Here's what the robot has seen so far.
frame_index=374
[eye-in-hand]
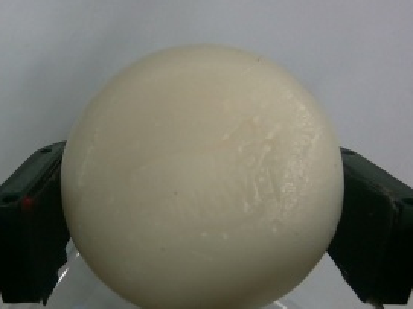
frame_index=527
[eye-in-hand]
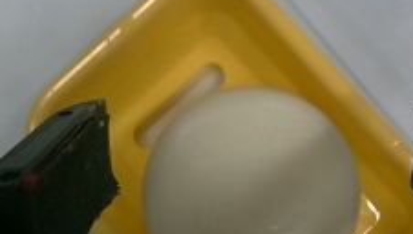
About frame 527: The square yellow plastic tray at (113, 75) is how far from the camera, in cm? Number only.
14.2
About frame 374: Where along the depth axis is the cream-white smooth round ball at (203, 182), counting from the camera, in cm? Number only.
6.7
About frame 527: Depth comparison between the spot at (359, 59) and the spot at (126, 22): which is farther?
spot at (359, 59)
